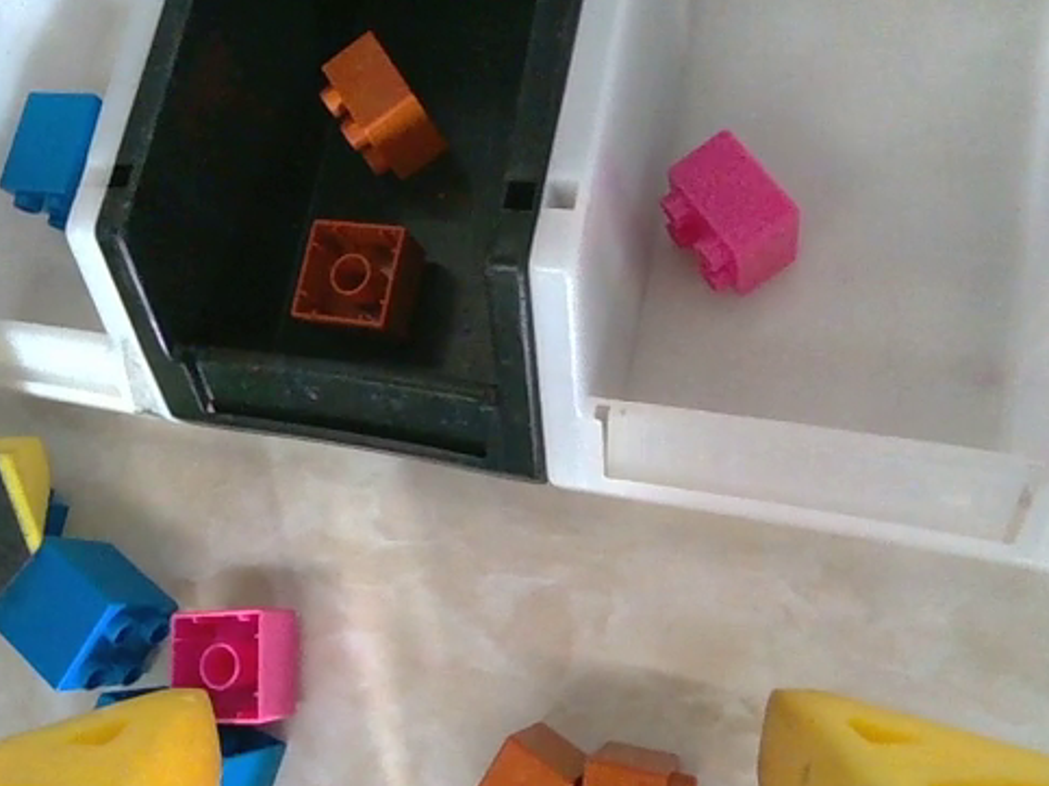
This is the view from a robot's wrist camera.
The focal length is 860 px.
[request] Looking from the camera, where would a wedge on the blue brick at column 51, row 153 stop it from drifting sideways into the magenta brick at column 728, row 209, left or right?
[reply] right
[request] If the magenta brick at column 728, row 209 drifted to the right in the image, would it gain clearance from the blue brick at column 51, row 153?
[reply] yes
